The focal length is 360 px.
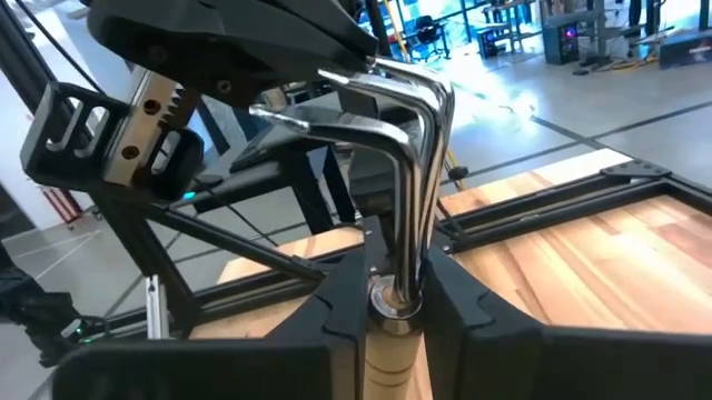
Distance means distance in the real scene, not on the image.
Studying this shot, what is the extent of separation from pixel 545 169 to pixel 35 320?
86.9 centimetres

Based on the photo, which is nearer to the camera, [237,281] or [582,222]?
[582,222]

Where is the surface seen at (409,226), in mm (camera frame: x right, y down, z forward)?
(14, 6, 86)

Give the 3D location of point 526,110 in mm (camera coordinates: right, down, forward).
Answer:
(1589, -823, 3290)

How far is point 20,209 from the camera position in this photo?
4.083 metres

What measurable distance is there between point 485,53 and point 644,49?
2212 millimetres

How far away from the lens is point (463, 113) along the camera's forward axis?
3810mm

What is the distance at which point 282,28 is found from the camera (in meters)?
0.098

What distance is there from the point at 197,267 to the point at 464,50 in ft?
15.497

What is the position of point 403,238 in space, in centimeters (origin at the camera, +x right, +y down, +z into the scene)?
(1.2, 0.9, 8.8)

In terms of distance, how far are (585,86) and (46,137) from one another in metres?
4.080

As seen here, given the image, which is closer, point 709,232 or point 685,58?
point 709,232

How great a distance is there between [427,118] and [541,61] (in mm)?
5465

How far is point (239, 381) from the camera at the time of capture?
35 mm

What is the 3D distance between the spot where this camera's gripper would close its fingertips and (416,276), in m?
0.021

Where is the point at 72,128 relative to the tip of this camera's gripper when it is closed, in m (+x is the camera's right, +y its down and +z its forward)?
(-0.108, -0.044, 0.015)

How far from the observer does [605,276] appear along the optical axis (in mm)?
397

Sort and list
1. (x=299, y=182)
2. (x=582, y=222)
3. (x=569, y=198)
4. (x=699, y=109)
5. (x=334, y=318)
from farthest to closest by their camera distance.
(x=699, y=109)
(x=299, y=182)
(x=569, y=198)
(x=582, y=222)
(x=334, y=318)

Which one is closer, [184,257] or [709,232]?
[709,232]

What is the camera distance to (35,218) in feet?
13.610

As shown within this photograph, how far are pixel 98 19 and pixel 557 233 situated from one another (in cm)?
52.4

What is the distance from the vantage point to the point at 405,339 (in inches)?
3.56

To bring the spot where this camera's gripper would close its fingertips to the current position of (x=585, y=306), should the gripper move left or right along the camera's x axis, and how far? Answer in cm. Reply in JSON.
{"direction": "right", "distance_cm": 23.2}

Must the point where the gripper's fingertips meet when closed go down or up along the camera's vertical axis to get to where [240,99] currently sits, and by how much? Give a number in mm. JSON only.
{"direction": "up", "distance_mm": 58}

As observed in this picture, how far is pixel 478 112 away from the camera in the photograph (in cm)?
366.9

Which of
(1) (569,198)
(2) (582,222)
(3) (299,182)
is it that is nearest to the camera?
(2) (582,222)

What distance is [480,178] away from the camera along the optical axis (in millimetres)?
2438
